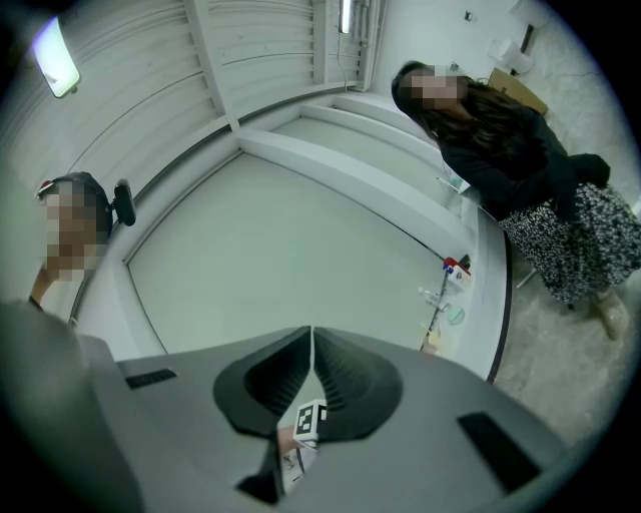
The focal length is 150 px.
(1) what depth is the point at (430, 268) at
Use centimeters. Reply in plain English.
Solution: From where the picture was taken, the point at (430, 268) is about 80.9 cm away.
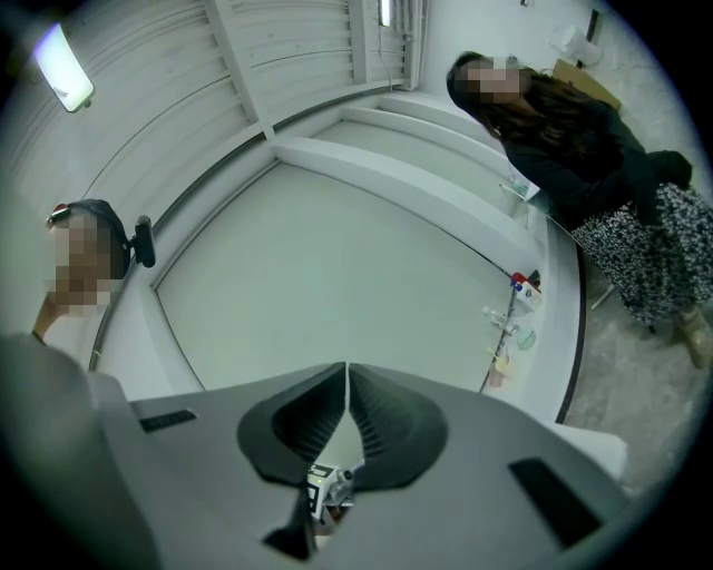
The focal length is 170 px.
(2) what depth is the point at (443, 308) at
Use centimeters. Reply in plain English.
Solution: From where the picture was taken, the point at (443, 308) is about 72.6 cm away.
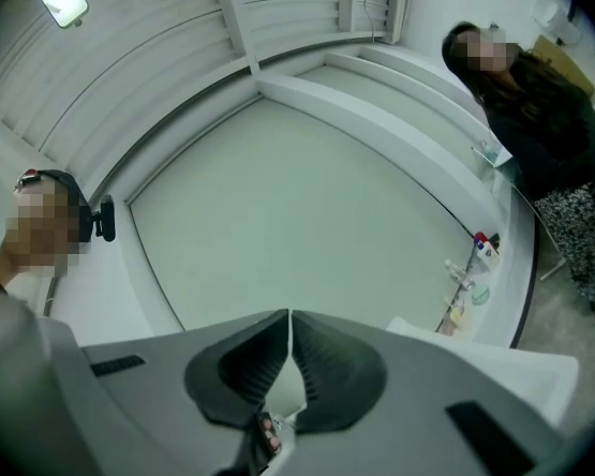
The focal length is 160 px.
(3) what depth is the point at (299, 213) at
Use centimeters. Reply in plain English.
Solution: From where the picture was taken, the point at (299, 213) is about 81.4 cm away.
